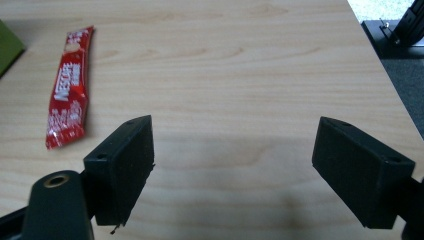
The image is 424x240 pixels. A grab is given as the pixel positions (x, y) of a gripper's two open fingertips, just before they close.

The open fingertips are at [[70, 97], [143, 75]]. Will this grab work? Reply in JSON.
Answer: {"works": false, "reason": "finger_hits_object"}

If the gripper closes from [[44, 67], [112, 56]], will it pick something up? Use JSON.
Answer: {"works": true}

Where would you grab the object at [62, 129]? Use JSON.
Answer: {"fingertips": [[51, 80], [100, 68]]}

